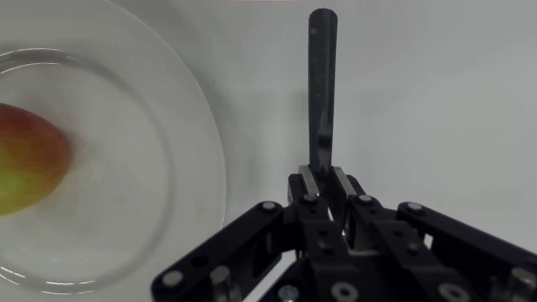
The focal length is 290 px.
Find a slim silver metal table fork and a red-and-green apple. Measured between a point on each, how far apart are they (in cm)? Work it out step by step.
Slim silver metal table fork: at (322, 75), depth ≈ 15.8 cm
Red-and-green apple: at (29, 159), depth ≈ 16.3 cm
Gap across the image ≈ 17.2 cm
Depth gap = 16.3 - 15.8 = 0.5 cm
Straight-line distance = √(gap across the image² + depth gap²) = √(17.2² + 0.5²) = 17.2 cm
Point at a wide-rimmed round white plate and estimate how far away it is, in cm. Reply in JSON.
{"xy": [195, 138], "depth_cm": 19.5}
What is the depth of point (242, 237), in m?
0.099
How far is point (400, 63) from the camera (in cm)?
20.2
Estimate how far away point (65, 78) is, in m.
0.202
